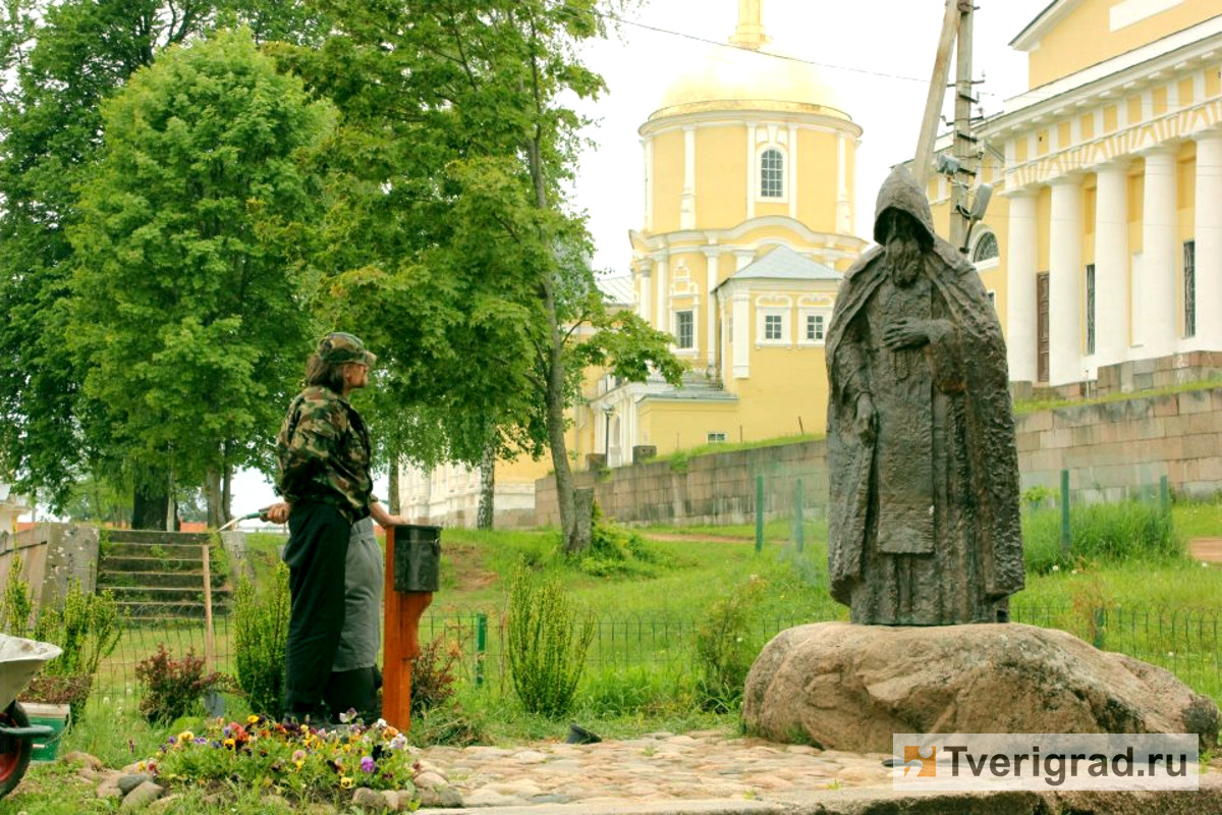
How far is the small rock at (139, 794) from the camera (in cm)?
668.8
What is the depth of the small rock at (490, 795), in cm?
704.7
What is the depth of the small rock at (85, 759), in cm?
797.7
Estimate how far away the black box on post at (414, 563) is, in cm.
876.6
